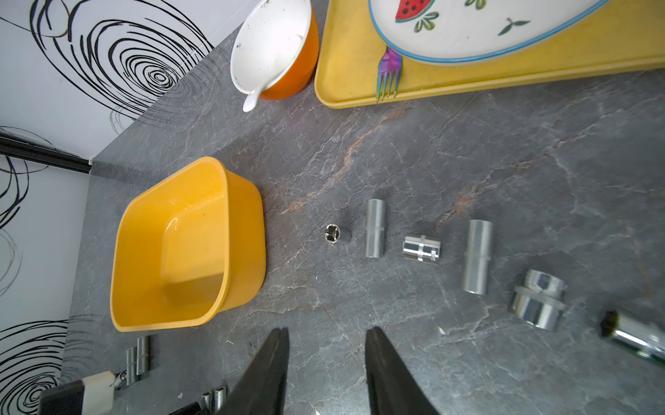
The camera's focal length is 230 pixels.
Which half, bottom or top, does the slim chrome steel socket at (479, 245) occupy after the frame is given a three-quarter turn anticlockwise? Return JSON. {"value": "bottom"}
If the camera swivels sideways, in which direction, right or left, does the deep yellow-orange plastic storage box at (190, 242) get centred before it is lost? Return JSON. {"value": "left"}
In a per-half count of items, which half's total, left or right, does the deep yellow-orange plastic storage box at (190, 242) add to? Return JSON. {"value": "left"}
